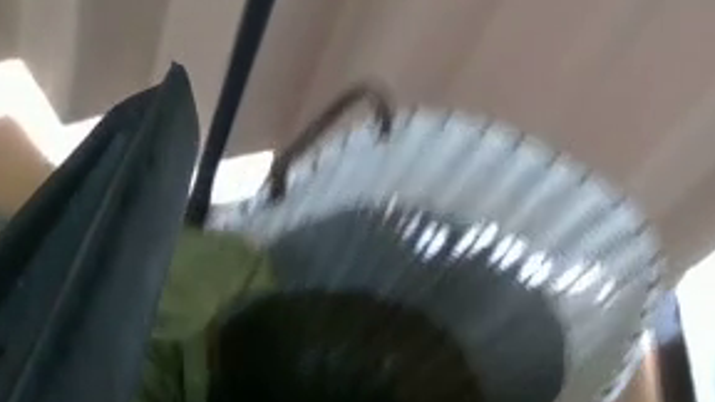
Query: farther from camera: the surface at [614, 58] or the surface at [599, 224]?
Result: The surface at [614, 58]
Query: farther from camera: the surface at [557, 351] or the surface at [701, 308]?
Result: The surface at [701, 308]
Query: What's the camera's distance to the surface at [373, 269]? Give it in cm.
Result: Roughly 94.5 centimeters
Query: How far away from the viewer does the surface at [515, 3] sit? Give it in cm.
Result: Roughly 101.1 centimeters
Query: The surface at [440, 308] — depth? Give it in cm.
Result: Roughly 95.9 centimeters
